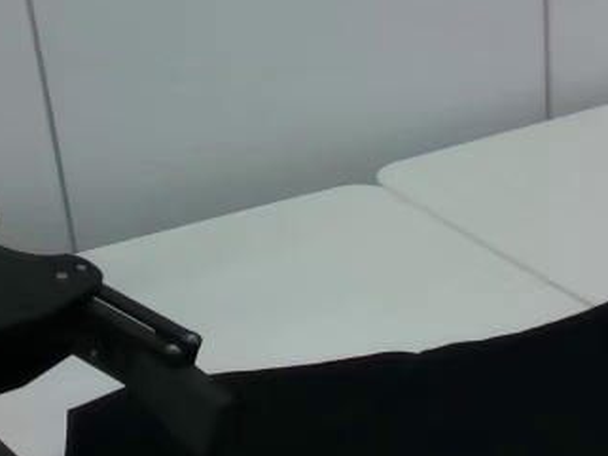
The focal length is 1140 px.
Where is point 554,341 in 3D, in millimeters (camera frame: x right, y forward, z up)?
(129, 623, -58)

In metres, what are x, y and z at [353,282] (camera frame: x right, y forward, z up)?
(0.030, 0.715, -0.034)

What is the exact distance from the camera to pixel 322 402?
58.7 cm

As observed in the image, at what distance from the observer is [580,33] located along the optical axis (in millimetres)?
964

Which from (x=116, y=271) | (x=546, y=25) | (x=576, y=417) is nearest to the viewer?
(x=576, y=417)

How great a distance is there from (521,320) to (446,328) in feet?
0.135

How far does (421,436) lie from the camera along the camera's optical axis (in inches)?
21.68

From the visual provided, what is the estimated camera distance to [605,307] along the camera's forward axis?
65.1cm

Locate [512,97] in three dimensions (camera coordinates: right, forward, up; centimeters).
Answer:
(17.1, 96.6, 10.9)

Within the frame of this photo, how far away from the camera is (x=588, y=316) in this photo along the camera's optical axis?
644 mm

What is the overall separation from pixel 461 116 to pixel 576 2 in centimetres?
13.0

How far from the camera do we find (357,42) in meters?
0.895

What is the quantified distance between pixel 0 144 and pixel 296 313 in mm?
284

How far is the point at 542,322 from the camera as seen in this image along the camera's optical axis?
64.7 cm

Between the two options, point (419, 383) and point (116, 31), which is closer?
point (419, 383)

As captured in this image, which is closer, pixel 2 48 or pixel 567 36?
pixel 2 48

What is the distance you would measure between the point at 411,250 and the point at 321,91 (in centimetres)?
20.1

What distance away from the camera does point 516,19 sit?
93.7cm

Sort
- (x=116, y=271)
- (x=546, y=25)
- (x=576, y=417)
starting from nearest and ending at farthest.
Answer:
(x=576, y=417), (x=116, y=271), (x=546, y=25)

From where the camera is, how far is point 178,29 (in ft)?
2.752

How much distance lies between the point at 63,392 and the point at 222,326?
10.4 cm

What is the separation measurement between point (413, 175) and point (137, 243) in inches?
8.57

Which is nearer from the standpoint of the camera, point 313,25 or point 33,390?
point 33,390
